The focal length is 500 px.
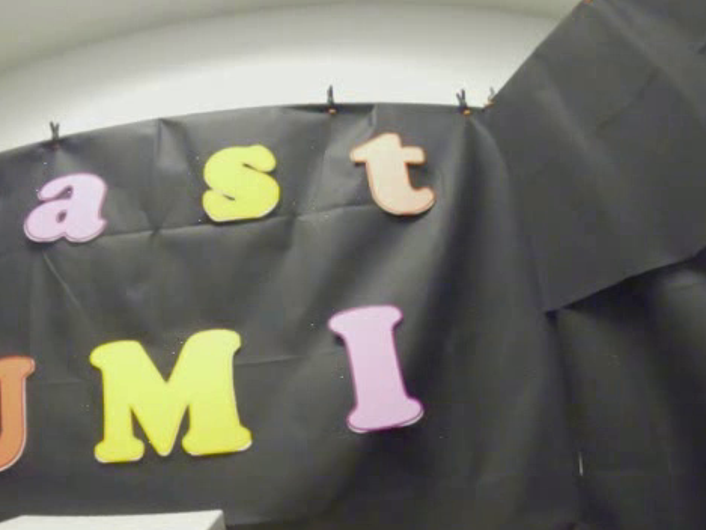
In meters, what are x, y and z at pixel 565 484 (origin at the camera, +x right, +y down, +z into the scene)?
(0.480, 0.507, 0.882)

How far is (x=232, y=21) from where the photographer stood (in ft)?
6.64

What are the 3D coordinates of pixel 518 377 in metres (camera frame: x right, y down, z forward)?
(0.371, 0.264, 1.001)

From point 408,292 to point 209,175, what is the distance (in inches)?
23.83

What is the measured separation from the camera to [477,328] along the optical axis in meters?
1.06

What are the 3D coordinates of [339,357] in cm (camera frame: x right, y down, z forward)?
(-2.8, 22.3, 101.6)

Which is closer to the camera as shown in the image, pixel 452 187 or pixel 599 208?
pixel 599 208

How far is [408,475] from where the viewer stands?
91.9cm

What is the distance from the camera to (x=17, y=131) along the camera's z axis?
5.458ft

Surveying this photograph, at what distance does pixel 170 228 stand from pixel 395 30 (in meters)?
1.61

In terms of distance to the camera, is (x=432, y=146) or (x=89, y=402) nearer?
(x=89, y=402)

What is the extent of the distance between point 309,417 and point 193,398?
25.6cm

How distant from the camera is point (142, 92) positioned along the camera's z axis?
5.764 ft

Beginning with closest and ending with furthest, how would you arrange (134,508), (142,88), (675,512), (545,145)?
(675,512) < (134,508) < (545,145) < (142,88)

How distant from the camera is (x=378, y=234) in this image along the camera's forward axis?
3.800 ft

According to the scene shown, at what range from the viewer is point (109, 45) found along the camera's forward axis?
6.392 ft

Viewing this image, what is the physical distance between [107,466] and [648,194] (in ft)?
4.14

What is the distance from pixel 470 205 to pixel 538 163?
0.22 metres

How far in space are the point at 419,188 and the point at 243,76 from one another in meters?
1.06

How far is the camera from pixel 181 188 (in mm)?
1178

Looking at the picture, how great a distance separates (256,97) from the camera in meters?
1.41

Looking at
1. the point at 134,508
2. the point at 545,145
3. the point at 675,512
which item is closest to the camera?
the point at 675,512
